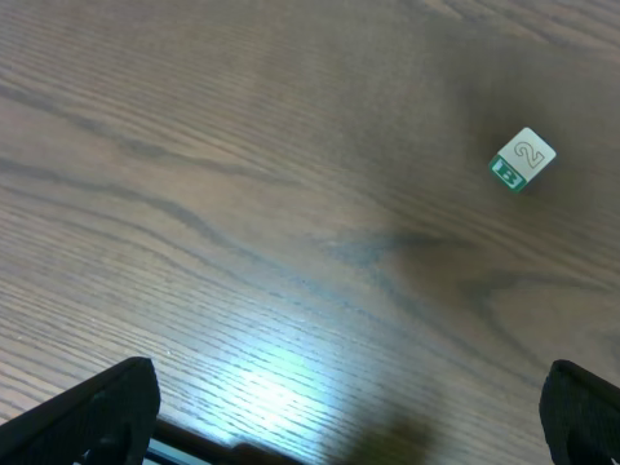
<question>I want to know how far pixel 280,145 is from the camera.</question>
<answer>Close to 343mm.</answer>
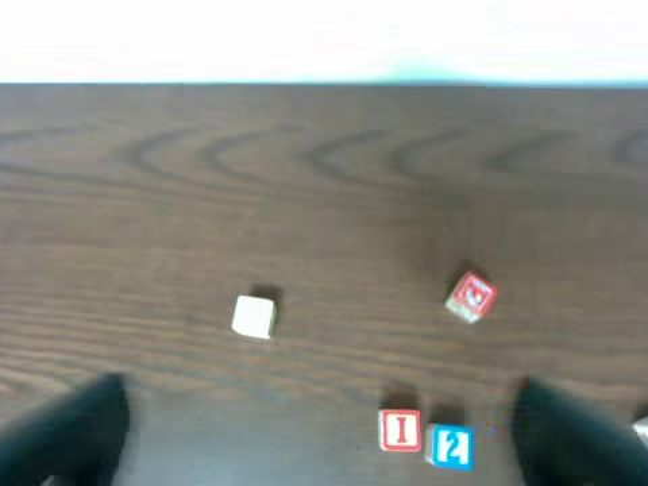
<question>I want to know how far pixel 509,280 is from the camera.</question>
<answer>Close to 432mm.</answer>
